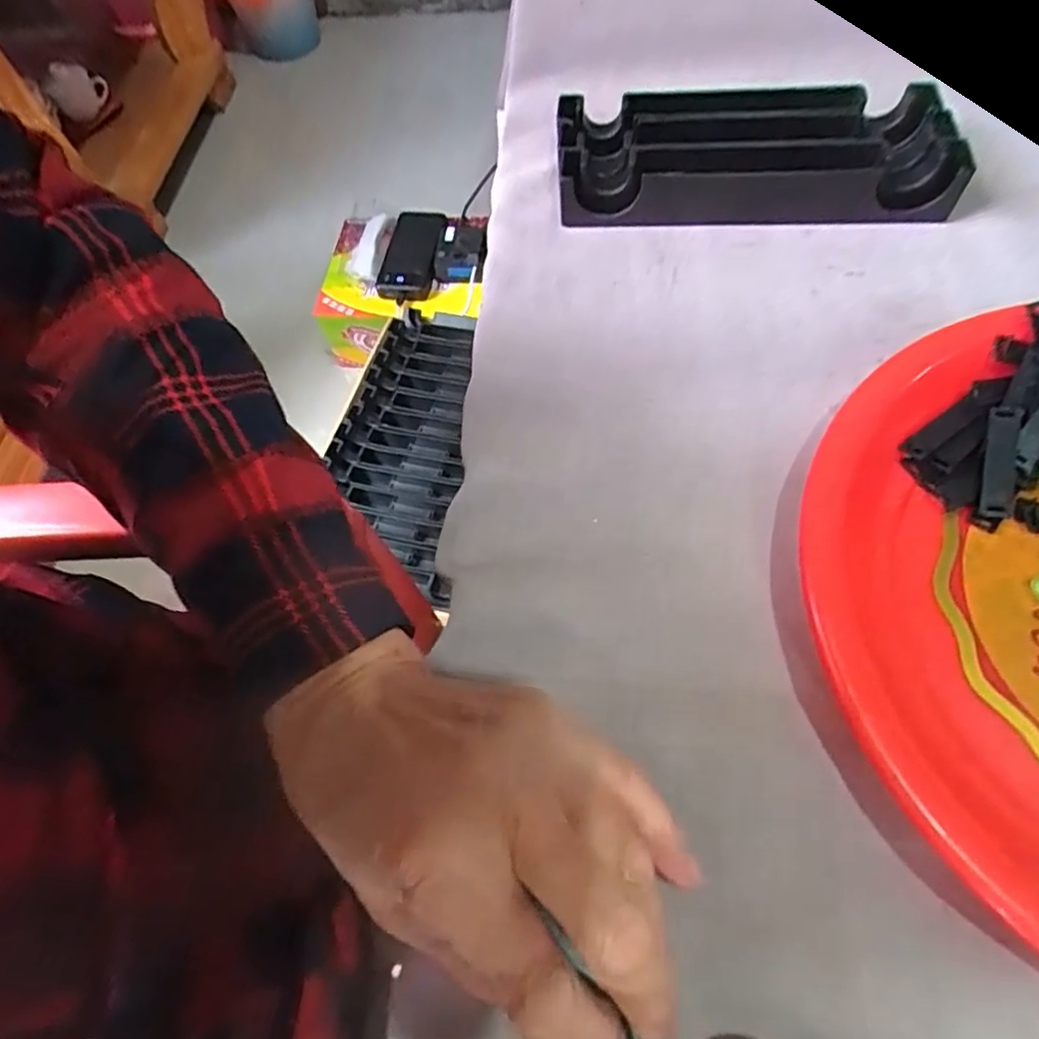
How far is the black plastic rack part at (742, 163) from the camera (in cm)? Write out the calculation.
Edge pixels: (559, 163), (970, 150)
Physical size ≈ 22.2 cm
Size in the image = √((970 − 559)² + (163 − 150)²) = 411 px
Focal length ≈ 650 px
Distance = focal length × physical size ÷ size in the image = 650 × 22.2 ÷ 411 = 35.1 cm
